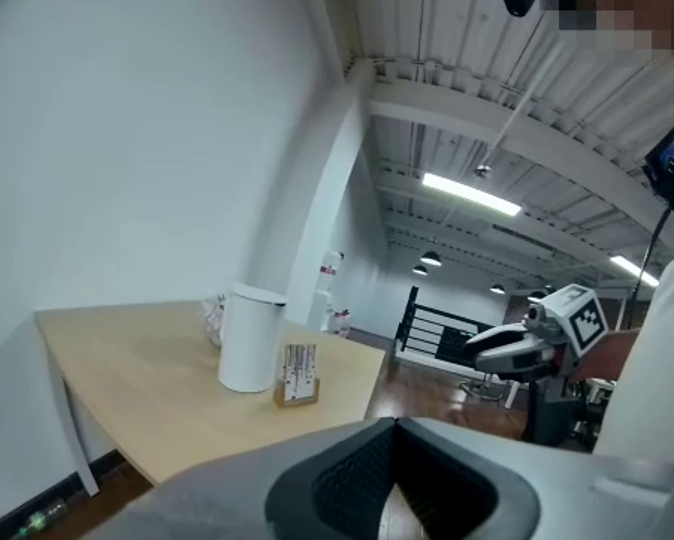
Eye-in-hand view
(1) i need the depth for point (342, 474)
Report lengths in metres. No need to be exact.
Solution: about 0.06 metres
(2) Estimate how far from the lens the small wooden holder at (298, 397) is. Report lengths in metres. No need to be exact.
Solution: about 0.47 metres
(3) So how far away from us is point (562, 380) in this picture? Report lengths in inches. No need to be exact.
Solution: about 7 inches
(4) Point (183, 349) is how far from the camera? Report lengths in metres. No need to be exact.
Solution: about 0.57 metres
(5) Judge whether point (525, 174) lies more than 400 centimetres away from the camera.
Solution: no
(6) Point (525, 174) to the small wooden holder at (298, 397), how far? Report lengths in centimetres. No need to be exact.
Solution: about 324 centimetres
